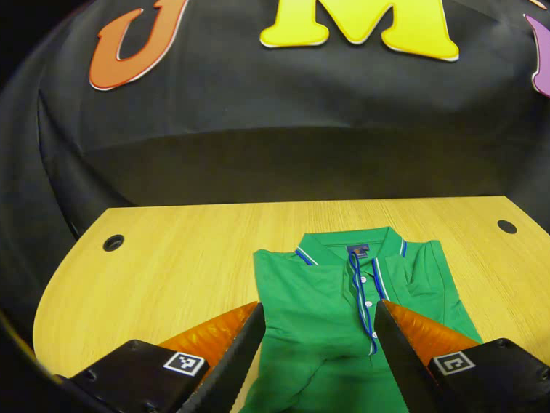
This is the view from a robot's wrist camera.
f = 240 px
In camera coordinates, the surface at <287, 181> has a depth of 17 inches.
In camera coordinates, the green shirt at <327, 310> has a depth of 9 inches.
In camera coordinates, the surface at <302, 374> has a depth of 6 inches.
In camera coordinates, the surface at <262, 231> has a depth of 15 inches.
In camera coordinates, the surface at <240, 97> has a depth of 14 inches.
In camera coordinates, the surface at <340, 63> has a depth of 12 inches.
